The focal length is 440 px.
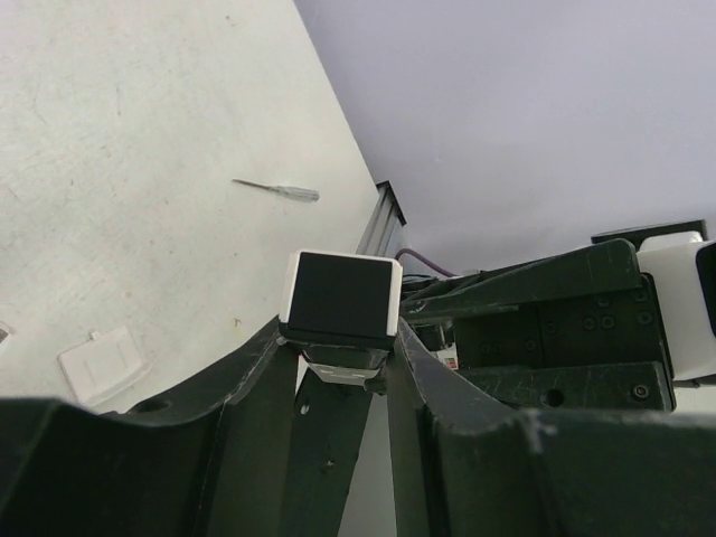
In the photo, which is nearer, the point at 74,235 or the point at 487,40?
the point at 74,235

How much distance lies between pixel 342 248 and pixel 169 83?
0.296 metres

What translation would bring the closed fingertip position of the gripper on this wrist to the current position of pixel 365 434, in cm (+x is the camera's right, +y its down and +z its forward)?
(1.7, 18.5, 40.1)

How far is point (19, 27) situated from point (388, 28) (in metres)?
0.482

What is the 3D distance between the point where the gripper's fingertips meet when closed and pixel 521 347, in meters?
0.117

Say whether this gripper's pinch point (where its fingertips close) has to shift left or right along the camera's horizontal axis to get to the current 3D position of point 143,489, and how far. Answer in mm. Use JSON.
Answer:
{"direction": "left", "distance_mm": 20}

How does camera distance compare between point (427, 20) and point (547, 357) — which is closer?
point (547, 357)

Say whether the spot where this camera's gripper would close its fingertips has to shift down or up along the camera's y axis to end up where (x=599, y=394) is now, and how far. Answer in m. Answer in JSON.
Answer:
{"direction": "down", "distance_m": 0.034}

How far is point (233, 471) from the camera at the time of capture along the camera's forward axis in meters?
0.075

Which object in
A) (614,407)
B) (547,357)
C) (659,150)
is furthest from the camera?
(659,150)

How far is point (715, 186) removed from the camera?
27.09 inches

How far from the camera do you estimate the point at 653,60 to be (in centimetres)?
59.3

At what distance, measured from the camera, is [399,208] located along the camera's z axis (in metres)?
0.811

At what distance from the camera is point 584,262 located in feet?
0.645

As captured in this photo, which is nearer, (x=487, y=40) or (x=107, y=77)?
(x=107, y=77)

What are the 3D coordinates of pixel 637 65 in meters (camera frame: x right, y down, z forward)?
(0.389, -0.287, 0.600)

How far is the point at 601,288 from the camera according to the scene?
0.192 metres

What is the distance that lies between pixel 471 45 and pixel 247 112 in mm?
357

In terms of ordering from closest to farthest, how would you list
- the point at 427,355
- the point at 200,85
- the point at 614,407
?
the point at 427,355 < the point at 614,407 < the point at 200,85

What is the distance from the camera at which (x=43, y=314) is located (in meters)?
0.243

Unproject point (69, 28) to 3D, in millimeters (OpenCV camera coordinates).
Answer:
(-190, -163, 290)

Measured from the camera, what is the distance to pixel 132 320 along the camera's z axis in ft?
0.961

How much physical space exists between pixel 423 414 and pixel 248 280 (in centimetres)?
35.7

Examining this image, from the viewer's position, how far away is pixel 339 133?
64.9 cm

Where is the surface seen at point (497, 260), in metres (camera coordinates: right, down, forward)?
(0.274, -0.026, 0.851)

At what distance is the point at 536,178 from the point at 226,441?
0.757m

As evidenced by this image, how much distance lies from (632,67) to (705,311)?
56.2 centimetres
